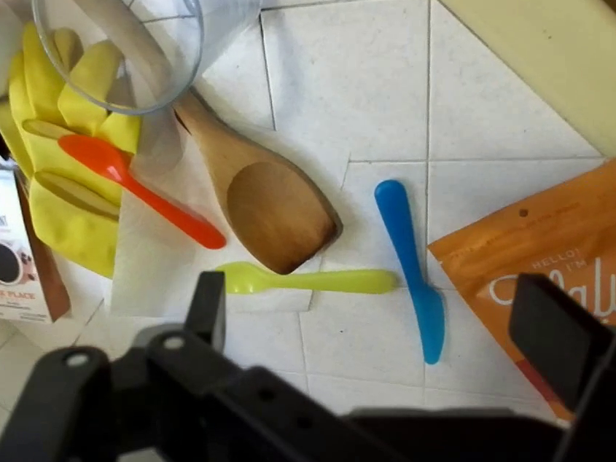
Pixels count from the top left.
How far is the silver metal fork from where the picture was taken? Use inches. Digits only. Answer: Not found
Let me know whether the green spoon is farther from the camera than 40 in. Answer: No
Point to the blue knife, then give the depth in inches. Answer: (415, 280), 16.7 in
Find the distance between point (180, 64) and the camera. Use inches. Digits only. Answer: 15.1
